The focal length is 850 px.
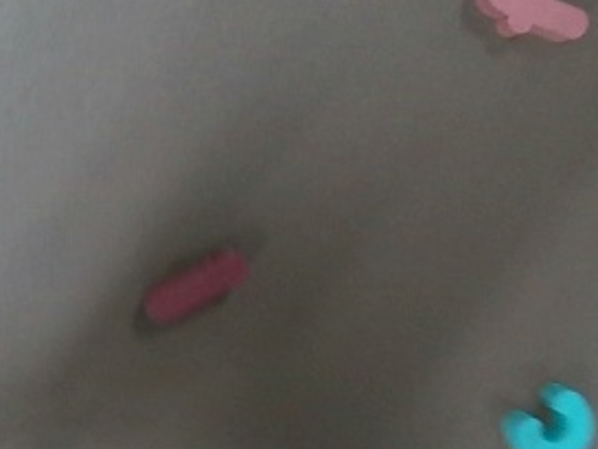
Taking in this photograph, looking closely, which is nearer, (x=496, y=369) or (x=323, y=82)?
(x=323, y=82)

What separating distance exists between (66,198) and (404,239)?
93mm

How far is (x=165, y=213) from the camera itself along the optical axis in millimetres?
221

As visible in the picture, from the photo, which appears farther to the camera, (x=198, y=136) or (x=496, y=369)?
(x=496, y=369)

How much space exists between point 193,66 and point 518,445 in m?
0.145

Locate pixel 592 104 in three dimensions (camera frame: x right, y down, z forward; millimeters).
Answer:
(84, -34, 255)

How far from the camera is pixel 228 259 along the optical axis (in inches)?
8.70

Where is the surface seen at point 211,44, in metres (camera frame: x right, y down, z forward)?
(-0.023, -0.046, 0.221)

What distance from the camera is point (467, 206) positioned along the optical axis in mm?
247

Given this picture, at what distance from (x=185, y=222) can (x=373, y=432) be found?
0.270 ft

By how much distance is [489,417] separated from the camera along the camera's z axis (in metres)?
0.255

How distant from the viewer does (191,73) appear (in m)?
0.220

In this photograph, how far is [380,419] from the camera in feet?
0.803

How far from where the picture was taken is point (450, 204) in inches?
9.65

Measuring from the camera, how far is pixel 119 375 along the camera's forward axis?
0.221 metres

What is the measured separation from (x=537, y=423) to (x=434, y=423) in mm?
31

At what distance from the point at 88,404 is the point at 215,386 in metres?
0.035

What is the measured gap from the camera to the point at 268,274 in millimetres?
231

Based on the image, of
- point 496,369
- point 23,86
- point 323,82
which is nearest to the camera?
point 23,86

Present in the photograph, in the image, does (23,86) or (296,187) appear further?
(296,187)

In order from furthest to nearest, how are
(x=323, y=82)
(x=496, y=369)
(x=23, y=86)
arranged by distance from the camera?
(x=496, y=369) > (x=323, y=82) > (x=23, y=86)

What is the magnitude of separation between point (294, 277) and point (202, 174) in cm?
3.8

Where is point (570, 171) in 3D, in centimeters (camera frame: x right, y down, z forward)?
(7.8, -1.5, 25.5)
